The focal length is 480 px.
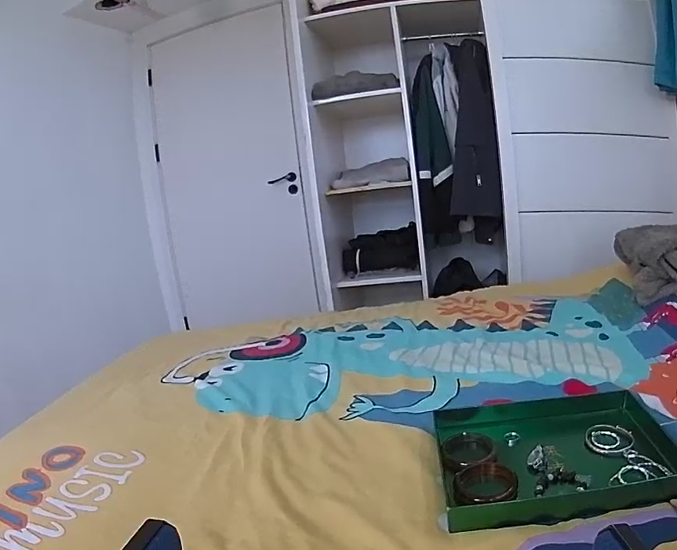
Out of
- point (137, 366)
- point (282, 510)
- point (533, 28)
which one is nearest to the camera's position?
point (282, 510)

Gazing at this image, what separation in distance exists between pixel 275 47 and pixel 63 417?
2084mm

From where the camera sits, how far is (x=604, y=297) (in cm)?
113.0

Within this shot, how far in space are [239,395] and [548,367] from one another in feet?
1.882

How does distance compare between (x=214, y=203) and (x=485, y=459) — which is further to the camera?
(x=214, y=203)

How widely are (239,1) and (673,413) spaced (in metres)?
2.690

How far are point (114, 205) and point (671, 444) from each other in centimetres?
260.8

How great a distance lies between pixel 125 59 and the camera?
249.8cm

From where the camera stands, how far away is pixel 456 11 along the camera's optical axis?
1.742 m

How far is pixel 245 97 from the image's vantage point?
7.999ft

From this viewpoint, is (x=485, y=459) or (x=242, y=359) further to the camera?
(x=242, y=359)

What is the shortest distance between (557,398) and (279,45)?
90.67 inches

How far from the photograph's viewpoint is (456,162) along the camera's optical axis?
176.7cm

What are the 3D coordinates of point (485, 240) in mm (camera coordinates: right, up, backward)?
(619, 161, -1997)

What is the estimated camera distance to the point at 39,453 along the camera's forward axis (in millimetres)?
758

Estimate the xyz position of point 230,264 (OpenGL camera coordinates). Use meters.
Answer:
(-0.595, 0.074, -2.634)

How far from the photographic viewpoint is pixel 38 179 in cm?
190.6

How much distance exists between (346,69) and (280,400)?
1.867 meters

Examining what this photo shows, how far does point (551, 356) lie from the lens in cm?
83.1

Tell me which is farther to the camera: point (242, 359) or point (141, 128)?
point (141, 128)

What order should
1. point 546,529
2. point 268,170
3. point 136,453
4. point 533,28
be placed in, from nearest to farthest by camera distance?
point 546,529 → point 136,453 → point 533,28 → point 268,170

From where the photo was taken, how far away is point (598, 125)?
1.568 meters

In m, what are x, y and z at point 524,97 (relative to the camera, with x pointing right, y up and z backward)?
(0.655, 0.687, -1.620)
